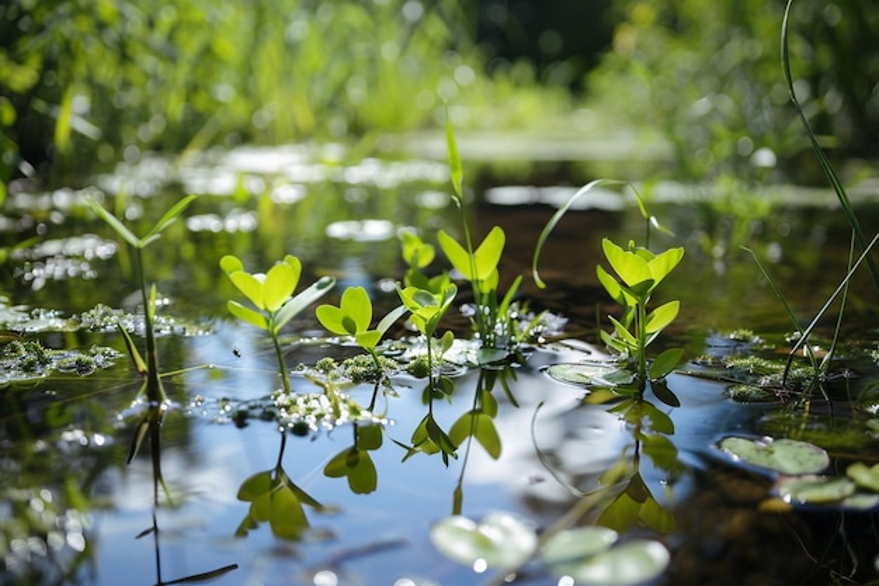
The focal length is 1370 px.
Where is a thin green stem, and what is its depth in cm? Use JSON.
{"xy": [642, 344], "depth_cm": 54.4}
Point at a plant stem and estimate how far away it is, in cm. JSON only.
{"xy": [149, 336], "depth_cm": 51.0}
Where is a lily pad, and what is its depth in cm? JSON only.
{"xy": [777, 454], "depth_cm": 47.4}
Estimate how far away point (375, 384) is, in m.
0.555
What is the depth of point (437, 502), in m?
0.449
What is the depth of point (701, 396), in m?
0.541
